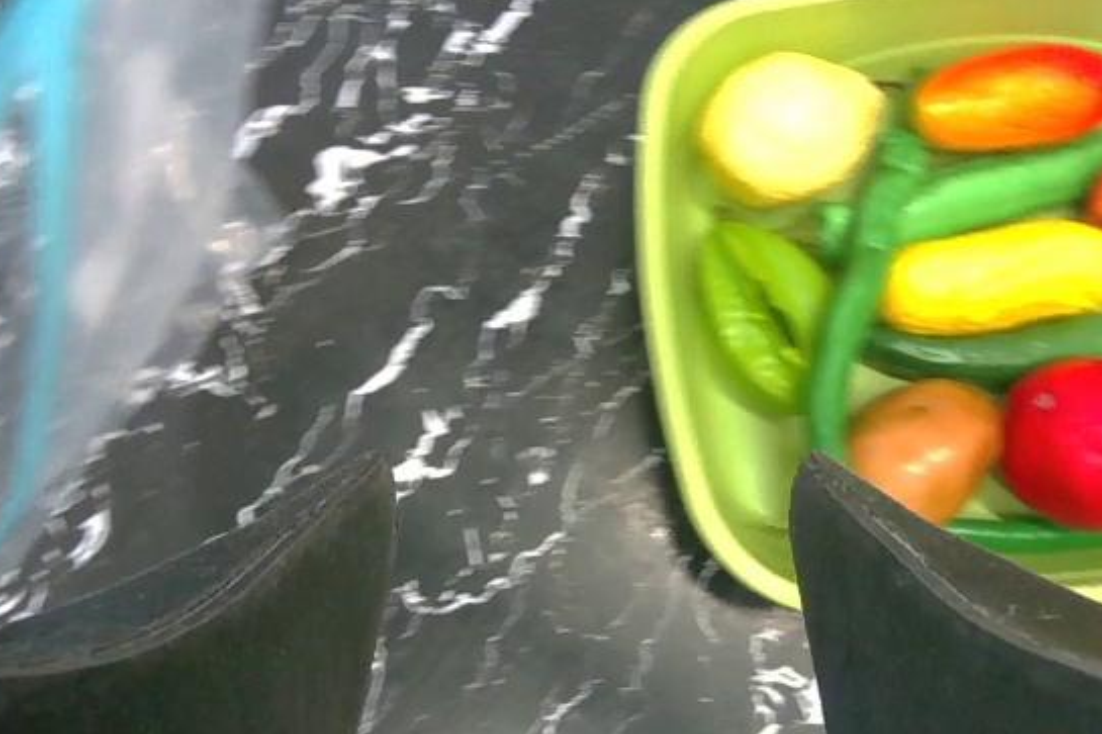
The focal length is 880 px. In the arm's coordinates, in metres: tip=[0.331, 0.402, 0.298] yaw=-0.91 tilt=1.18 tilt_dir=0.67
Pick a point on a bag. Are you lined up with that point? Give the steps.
Bag: pixel (87, 207)
Spot straight below the gripper: (614, 571)
Offset right in the picture ≈ -0.276 m
Offset up in the picture ≈ 0.191 m
Picture right, in the arm's axes = (cos(yaw), sin(yaw)) = (cos(-0.91), sin(-0.91)) = (0.614, -0.790)
Picture up, in the arm's axes = (-sin(yaw), cos(yaw)) = (0.790, 0.614)
Move = offset right × picture right + offset up × picture up = -0.276 × (0.614, -0.790) + 0.191 × (0.790, 0.614) = (-0.019, 0.335) m
New position = tip + move = (0.331, 0.402) + (-0.019, 0.335) = (0.312, 0.737) m
Distance to move = √((-0.019)² + 0.335²) = 0.336 m
Lined up (within 0.02 m)? 0.336 ≥ 0.02, so no
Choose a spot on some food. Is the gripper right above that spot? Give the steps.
Food: pixel (995, 276)
Spot straight below the gripper: (614, 571)
Offset right in the picture ≈ 0.179 m
Offset up in the picture ≈ 0.127 m
Picture right, in the arm's axes = (cos(yaw), sin(yaw)) = (cos(-0.91), sin(-0.91)) = (0.614, -0.790)
Picture up, in the arm's axes = (-sin(yaw), cos(yaw)) = (0.790, 0.614)
Move = offset right × picture right + offset up × picture up = 0.179 × (0.614, -0.790) + 0.127 × (0.790, 0.614) = (0.210, -0.063) m
New position = tip + move = (0.331, 0.402) + (0.210, -0.063) = (0.541, 0.339) m
Distance to move = √(0.210² + (-0.063)²) = 0.219 m
Lined up (within 0.02 m)? 0.219 ≥ 0.02, so no
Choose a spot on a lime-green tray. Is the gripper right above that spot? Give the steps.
Lime-green tray: pixel (674, 326)
Spot straight below the gripper: (614, 571)
Offset right in the picture ≈ 0.028 m
Offset up in the picture ≈ 0.095 m
Picture right, in the arm's axes = (cos(yaw), sin(yaw)) = (cos(-0.91), sin(-0.91)) = (0.614, -0.790)
Picture up, in the arm's axes = (-sin(yaw), cos(yaw)) = (0.790, 0.614)
Move = offset right × picture right + offset up × picture up = 0.028 × (0.614, -0.790) + 0.095 × (0.790, 0.614) = (0.092, 0.036) m
New position = tip + move = (0.331, 0.402) + (0.092, 0.036) = (0.423, 0.438) m
Distance to move = √(0.092² + 0.036²) = 0.099 m
Lined up (within 0.02 m)? 0.099 ≥ 0.02, so no
